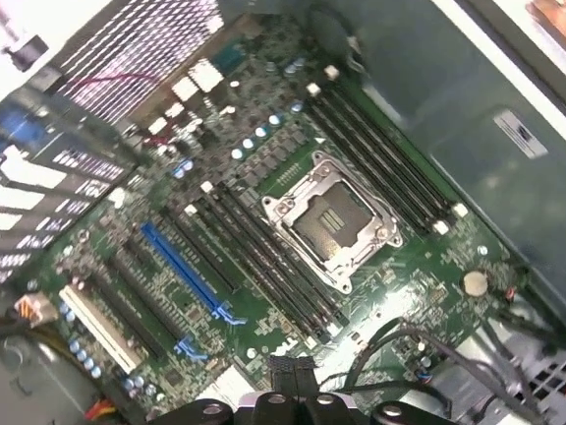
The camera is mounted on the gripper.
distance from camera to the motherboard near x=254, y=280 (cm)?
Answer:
31.5 cm.
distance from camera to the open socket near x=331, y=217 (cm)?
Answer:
31.9 cm.
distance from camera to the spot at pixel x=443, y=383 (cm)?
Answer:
32.0 cm.
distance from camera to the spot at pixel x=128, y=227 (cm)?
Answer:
32.1 cm.
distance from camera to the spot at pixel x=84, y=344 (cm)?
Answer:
31.2 cm.
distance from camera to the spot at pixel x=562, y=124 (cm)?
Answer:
17.3 cm.
